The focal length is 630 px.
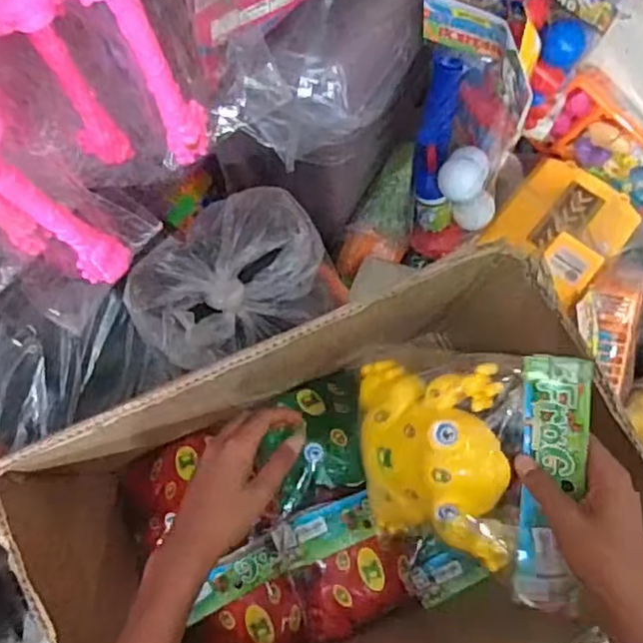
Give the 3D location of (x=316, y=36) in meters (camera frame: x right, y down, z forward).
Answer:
(-0.007, -0.371, 0.830)

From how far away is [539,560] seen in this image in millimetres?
467

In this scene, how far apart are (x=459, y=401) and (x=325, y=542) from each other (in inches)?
8.70

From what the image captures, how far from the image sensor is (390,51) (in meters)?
0.87

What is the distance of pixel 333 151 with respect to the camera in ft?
3.04

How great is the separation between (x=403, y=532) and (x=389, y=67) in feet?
2.04

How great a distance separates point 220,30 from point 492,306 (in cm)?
38.1

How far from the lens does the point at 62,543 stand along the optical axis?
1.750 feet

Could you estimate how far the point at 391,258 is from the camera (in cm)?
116.1

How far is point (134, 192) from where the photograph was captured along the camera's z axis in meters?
1.20

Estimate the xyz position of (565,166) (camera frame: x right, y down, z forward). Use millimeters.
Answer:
(440, -277, 1137)

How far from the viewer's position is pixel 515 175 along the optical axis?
1194 mm

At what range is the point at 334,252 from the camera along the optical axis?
3.898 feet

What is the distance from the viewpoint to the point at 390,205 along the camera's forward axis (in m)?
1.17

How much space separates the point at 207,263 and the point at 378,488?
0.40 m

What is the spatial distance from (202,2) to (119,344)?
54.5 cm

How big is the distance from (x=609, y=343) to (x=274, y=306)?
1.674ft

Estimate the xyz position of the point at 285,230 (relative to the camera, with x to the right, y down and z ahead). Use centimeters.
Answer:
(-4.6, -11.5, 80.2)
